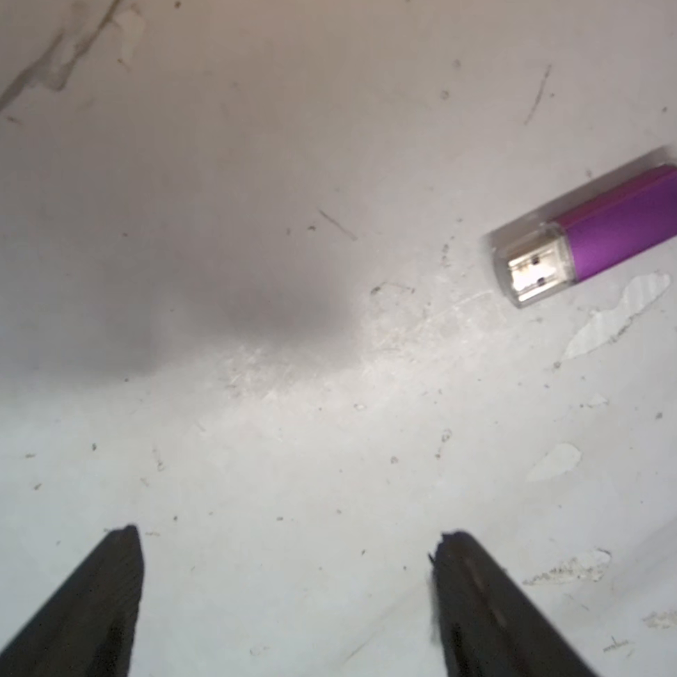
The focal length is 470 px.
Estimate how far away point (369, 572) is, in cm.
15.6
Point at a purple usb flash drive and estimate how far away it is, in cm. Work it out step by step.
Pixel: (619, 216)
Edges: (574, 192), (611, 267)
Span in pixels = √((611 − 574)² + (267 − 192)²) = 84 px
True span ≈ 2.0 cm
Depth = focal length × true span / span in pixels = 470 × 2.0 / 84 = 11.2 cm
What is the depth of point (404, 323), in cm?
12.8
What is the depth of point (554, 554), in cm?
16.0
